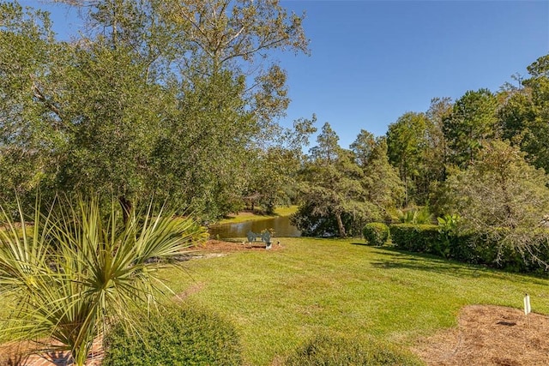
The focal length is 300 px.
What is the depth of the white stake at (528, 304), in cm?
446.5
